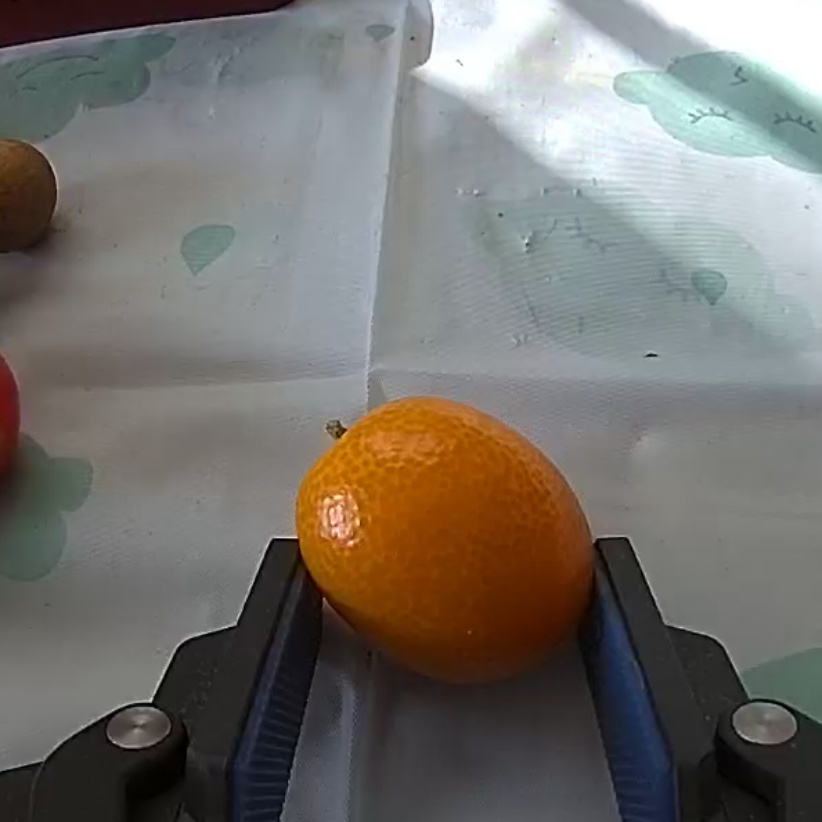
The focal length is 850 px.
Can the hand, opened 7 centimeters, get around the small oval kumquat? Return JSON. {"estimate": true}
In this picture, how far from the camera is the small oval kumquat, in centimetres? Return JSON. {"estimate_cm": 10.2}
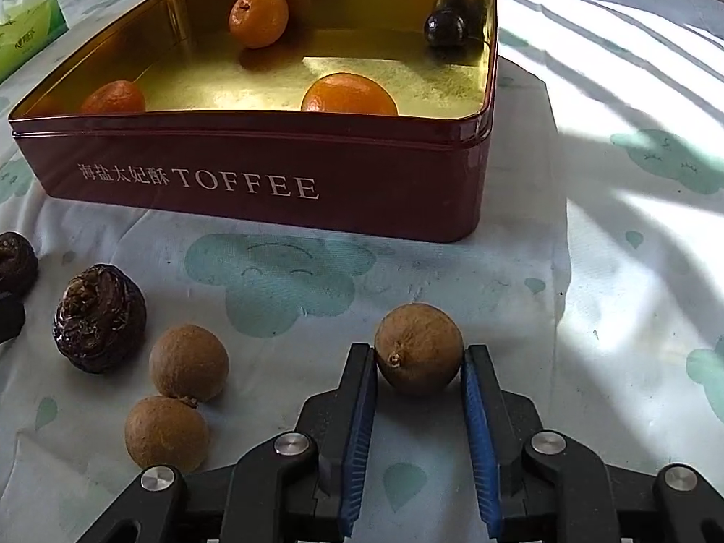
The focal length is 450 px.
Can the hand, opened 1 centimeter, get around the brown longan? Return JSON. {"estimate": false}
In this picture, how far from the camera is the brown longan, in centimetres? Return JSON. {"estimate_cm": 11.1}
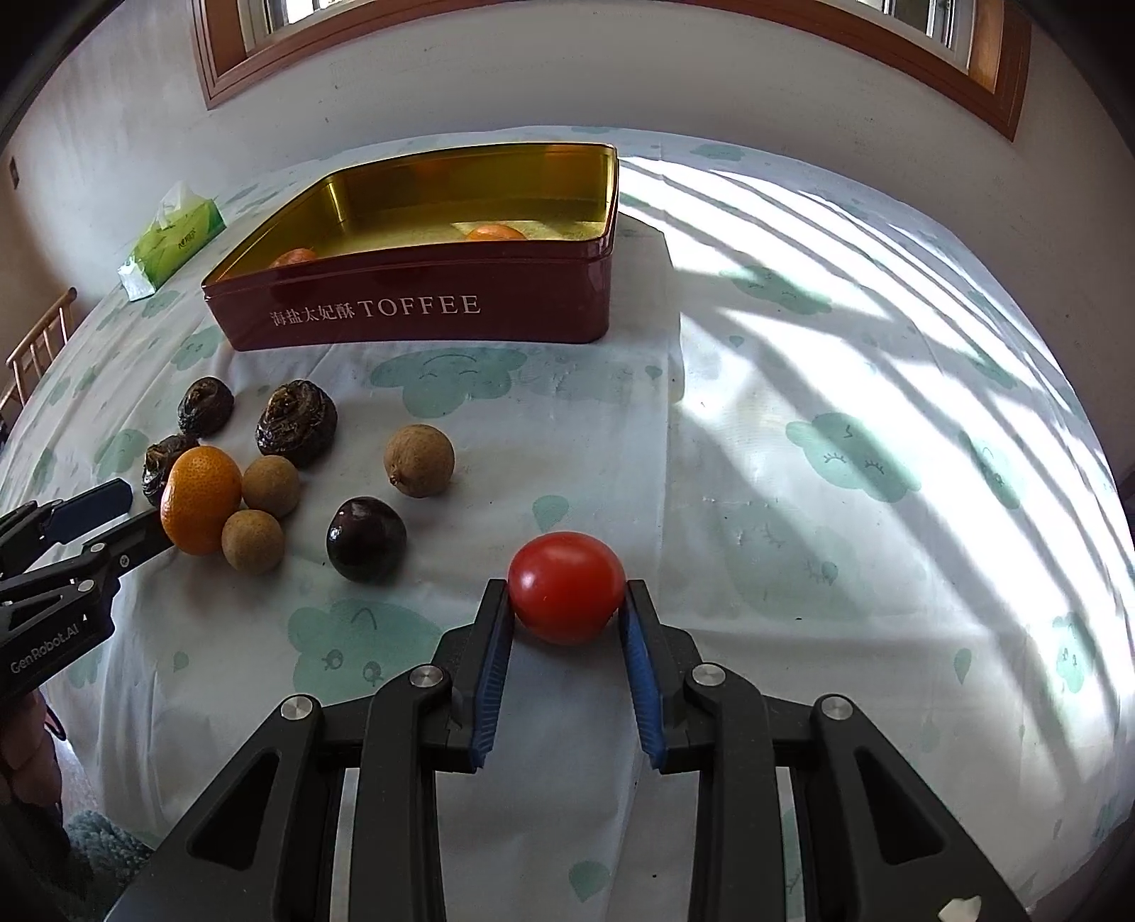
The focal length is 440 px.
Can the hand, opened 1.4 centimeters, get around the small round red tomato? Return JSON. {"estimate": false}
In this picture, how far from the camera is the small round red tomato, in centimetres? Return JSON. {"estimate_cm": 10.4}
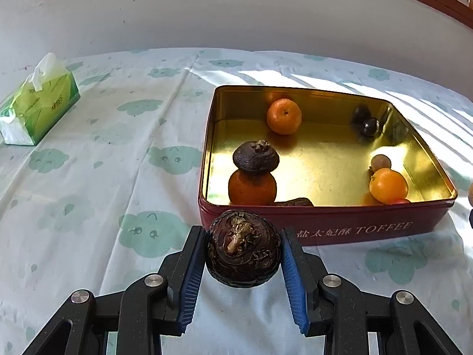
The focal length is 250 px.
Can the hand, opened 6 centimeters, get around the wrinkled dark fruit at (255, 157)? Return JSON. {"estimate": true}
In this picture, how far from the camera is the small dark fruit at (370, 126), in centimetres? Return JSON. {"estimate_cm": 29.8}
